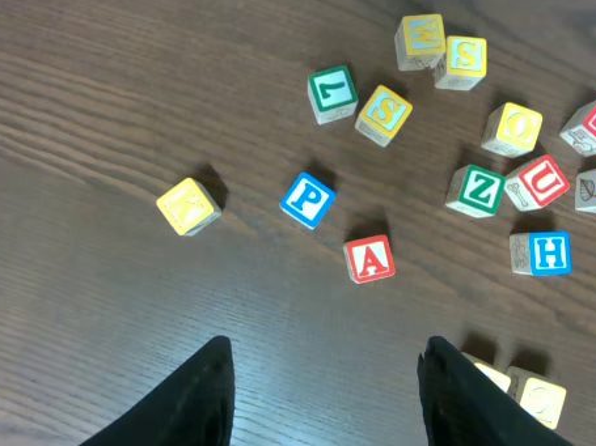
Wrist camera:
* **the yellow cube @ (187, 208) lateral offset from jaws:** 0.095 m left
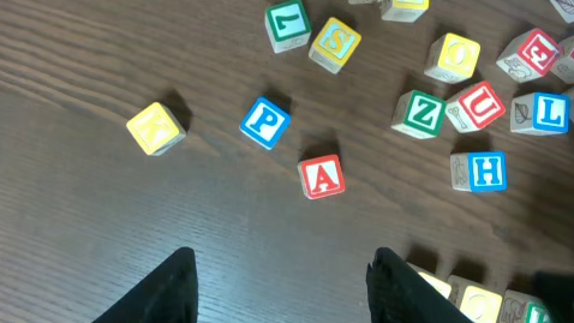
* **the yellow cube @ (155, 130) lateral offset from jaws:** 0.095 m left
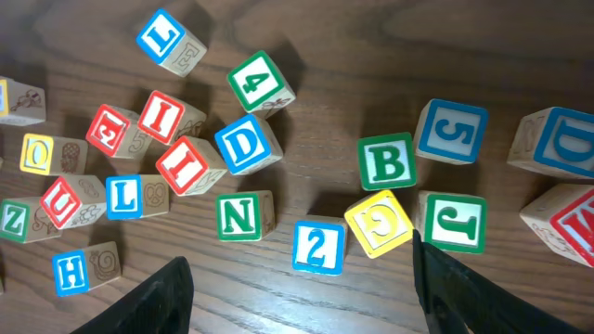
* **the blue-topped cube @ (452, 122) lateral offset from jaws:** 0.086 m right
